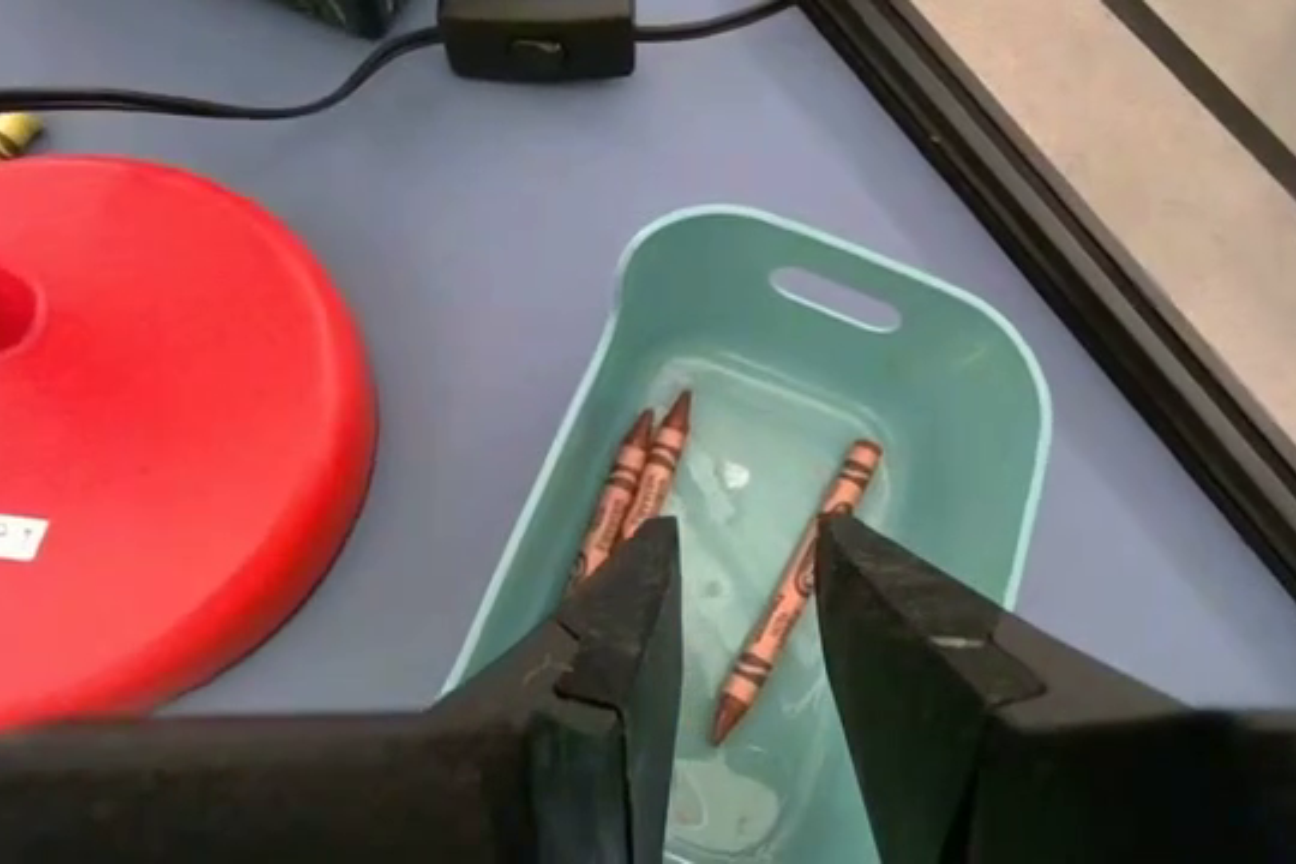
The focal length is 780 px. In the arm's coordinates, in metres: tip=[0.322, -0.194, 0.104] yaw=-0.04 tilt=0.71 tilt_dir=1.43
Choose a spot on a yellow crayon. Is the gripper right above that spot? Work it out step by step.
Yellow crayon: at (8, 133)
Going straight down, the gripper lands at: (679, 638)
Gap right in the picture ≈ -0.199 m
Gap up in the picture ≈ 0.138 m
Picture right, in the arm's axes = (cos(yaw), sin(yaw)) = (cos(-0.04), sin(-0.04)) = (0.999, -0.040)
Picture up, in the arm's axes = (-sin(yaw), cos(yaw)) = (0.040, 0.999)
Move = gap right × picture right + gap up × picture up = -0.199 × (0.999, -0.040) + 0.138 × (0.040, 0.999) = (-0.193, 0.146) m
Goal = tip + move = (0.322, -0.194) + (-0.193, 0.146) = (0.129, -0.048) m
Length of the move = √((-0.193)² + 0.146²) = 0.242 m
Lined up (within 0.02 m)? 0.242 ≥ 0.02, so no
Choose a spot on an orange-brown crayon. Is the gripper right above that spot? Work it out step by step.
Orange-brown crayon: at (855, 466)
Going straight down, the gripper lands at: (679, 638)
Gap right in the picture ≈ 0.048 m
Gap up in the picture ≈ 0.045 m
Picture right, in the arm's axes = (cos(yaw), sin(yaw)) = (cos(-0.04), sin(-0.04)) = (0.999, -0.040)
Picture up, in the arm's axes = (-sin(yaw), cos(yaw)) = (0.040, 0.999)
Move = gap right × picture right + gap up × picture up = 0.048 × (0.999, -0.040) + 0.045 × (0.040, 0.999) = (0.050, 0.043) m
Goal = tip + move = (0.322, -0.194) + (0.050, 0.043) = (0.372, -0.151) m
Length of the move = √(0.050² + 0.043²) = 0.066 m
Lined up (within 0.02 m)? 0.066 ≥ 0.02, so no
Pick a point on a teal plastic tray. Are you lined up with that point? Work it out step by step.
Teal plastic tray: at (898, 368)
Going straight down, the gripper lands at: (679, 638)
Gap right in the picture ≈ 0.055 m
Gap up in the picture ≈ 0.067 m
Picture right, in the arm's axes = (cos(yaw), sin(yaw)) = (cos(-0.04), sin(-0.04)) = (0.999, -0.040)
Picture up, in the arm's axes = (-sin(yaw), cos(yaw)) = (0.040, 0.999)
Move = gap right × picture right + gap up × picture up = 0.055 × (0.999, -0.040) + 0.067 × (0.040, 0.999) = (0.058, 0.065) m
Goal = tip + move = (0.322, -0.194) + (0.058, 0.065) = (0.380, -0.129) m
Length of the move = √(0.058² + 0.065²) = 0.087 m
Lined up (within 0.02 m)? 0.087 ≥ 0.02, so no
